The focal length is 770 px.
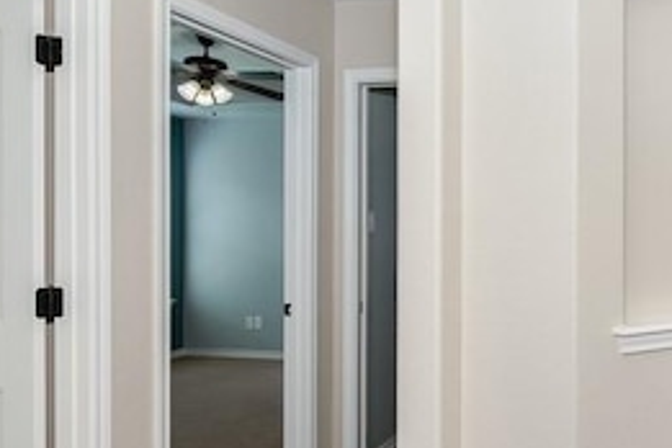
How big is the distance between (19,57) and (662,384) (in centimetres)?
211

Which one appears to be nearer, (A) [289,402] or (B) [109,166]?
(B) [109,166]

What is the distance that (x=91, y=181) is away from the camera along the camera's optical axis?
2546mm

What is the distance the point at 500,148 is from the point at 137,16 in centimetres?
138

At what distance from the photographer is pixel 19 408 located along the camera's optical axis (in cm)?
254

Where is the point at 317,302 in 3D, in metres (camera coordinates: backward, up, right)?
(-3.83, -0.38, -0.06)

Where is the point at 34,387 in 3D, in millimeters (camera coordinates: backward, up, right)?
(-2532, -486, -855)

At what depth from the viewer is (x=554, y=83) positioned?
191cm

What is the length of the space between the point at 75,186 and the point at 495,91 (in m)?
1.30

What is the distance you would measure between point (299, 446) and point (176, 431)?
2.02m

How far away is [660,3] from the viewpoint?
2156 mm

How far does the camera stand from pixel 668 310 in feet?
7.06

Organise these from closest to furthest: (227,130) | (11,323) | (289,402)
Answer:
(11,323) < (289,402) < (227,130)

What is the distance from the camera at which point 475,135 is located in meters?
2.02

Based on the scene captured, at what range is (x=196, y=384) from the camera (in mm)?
7112

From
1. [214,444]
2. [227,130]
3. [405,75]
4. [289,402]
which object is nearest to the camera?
[405,75]

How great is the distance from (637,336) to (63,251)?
5.62 ft

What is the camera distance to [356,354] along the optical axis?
12.9 feet

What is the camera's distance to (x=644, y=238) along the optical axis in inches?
83.3

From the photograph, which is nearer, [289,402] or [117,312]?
[117,312]

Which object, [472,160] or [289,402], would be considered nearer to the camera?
[472,160]

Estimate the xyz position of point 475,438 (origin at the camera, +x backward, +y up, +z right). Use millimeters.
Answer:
(-2030, -578, 378)

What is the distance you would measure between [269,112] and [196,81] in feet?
8.86
